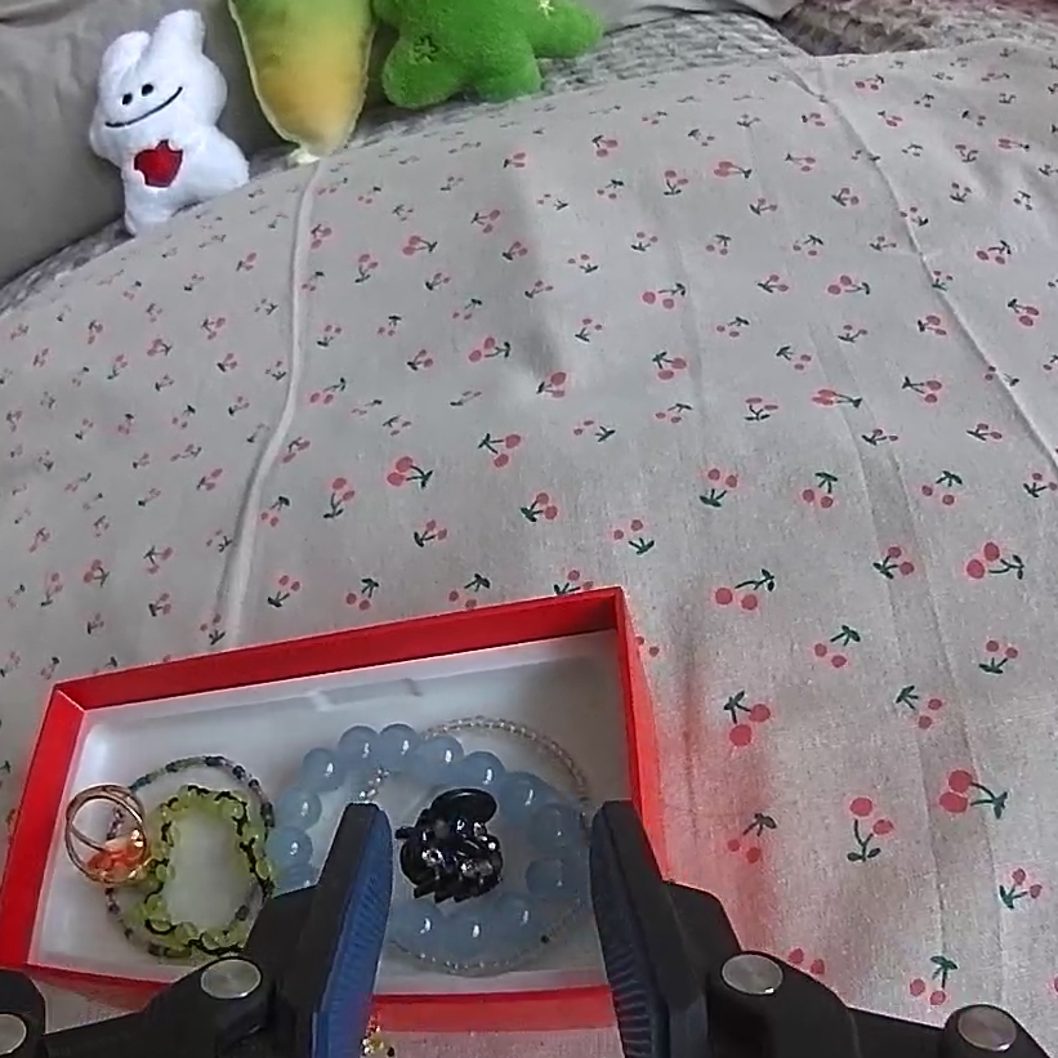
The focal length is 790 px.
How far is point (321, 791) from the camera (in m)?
0.195
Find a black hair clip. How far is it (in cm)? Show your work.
Pixel: (450, 857)
Edges: (443, 793), (456, 899)
Apparent span = √((456 - 443)² + (899 - 793)²) = 107 px
Actual span ≈ 2.4 cm
Distance = focal length · actual span / apparent span = 790 · 2.4 / 107 = 17.7 cm
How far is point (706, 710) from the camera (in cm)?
21.4
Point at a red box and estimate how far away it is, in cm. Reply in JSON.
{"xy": [579, 642], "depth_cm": 19.2}
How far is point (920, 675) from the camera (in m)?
0.195
